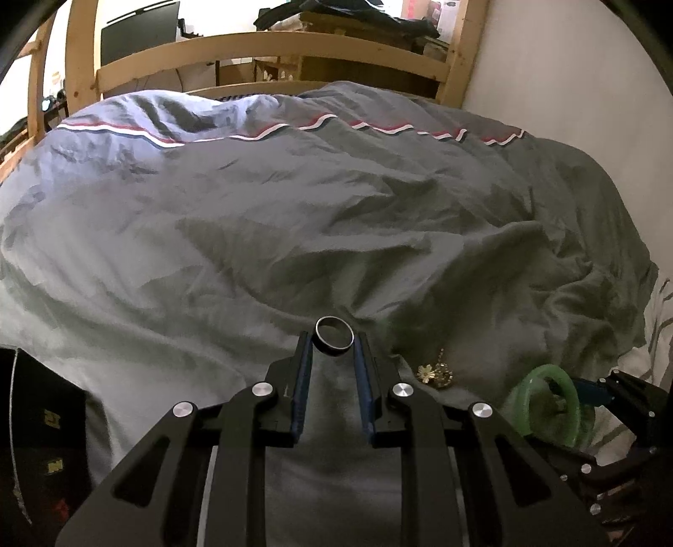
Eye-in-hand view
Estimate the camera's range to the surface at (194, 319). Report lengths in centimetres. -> The depth is 13.6 centimetres.
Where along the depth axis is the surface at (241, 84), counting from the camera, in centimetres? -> Its depth is about 46.0 centimetres.
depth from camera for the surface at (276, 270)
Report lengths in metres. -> That's 0.159 metres.
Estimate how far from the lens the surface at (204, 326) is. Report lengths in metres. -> Approximately 0.136 metres.
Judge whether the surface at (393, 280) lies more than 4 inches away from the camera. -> yes
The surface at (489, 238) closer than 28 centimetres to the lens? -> yes
